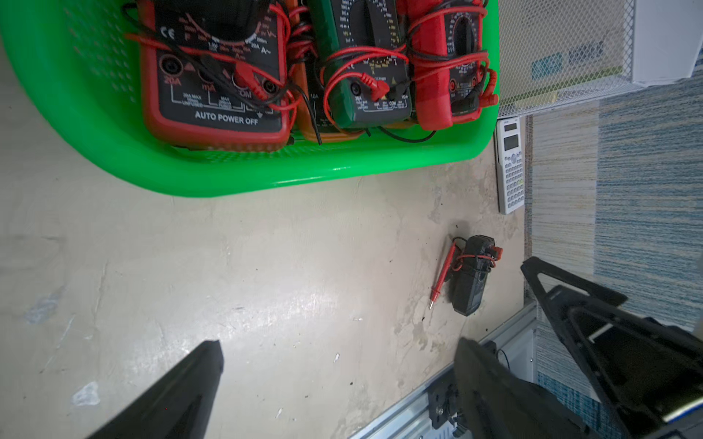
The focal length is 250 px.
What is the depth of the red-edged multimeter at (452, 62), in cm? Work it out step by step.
Real span: about 7.5 cm
Edge pixels: (414, 66), (488, 59)
Span in pixels = sqrt((488 - 414)^2 + (66 - 59)^2) = 74 px
Distance from the camera = focal length * real span / span in pixels = 250 * 7.5 / 74 = 25.3 cm
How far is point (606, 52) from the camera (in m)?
0.314
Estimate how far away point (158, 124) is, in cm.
13.6
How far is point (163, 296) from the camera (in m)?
0.205
